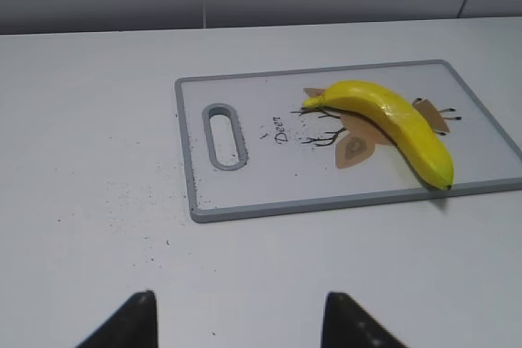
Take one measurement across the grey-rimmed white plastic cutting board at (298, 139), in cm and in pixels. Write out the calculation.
Real span ≈ 36.1 cm
Endpoints: (184, 151), (493, 119)
Apparent span = √((493 − 184)² + (151 − 119)²) = 311 px
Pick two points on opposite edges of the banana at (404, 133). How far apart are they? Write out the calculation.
Real span ≈ 16.2 cm
Endpoints: (329, 87), (452, 163)
Apparent span = √((452 − 329)² + (163 − 87)²) = 145 px
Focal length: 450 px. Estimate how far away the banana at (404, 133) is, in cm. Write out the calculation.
Depth = focal length × real span ÷ apparent span = 450 × 16.2 ÷ 145 = 50.3 cm
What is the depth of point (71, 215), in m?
0.43
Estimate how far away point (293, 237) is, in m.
0.42
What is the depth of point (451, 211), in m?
0.45
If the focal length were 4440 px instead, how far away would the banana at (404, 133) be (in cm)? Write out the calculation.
Depth = focal length × real span ÷ apparent span = 4440 × 16.2 ÷ 145 = 496.1 cm
